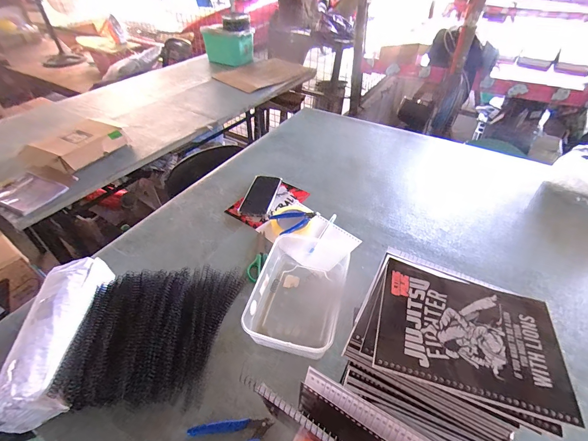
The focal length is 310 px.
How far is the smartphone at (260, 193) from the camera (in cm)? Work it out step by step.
Opposite edges: (268, 176), (251, 216)
Real size across the view ≈ 12.0 cm
Size in pixels = √((268 - 251)² + (216 - 176)²) = 43 px
Depth = focal length × real size / size in pixels = 310 × 12.0 / 43 = 86.5 cm
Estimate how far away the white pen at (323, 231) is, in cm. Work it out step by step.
Opposite edges: (336, 214), (309, 253)
Real size across the view ≈ 11.5 cm
Size in pixels = √((336 - 309)² + (253 - 214)²) = 47 px
Depth = focal length × real size / size in pixels = 310 × 11.5 / 47 = 75.9 cm
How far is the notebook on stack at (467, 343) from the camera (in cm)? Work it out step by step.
Opposite edges: (375, 346), (579, 407)
Real size across the view ≈ 25.3 cm
Size in pixels = √((579 - 375)² + (407 - 346)²) = 213 px
Depth = focal length × real size / size in pixels = 310 × 25.3 / 213 = 36.8 cm
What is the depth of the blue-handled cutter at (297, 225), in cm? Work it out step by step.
Opposite edges: (272, 226), (316, 213)
Real size across the view ≈ 11.4 cm
Size in pixels = √((316 - 272)² + (226 - 213)²) = 46 px
Depth = focal length × real size / size in pixels = 310 × 11.4 / 46 = 76.8 cm
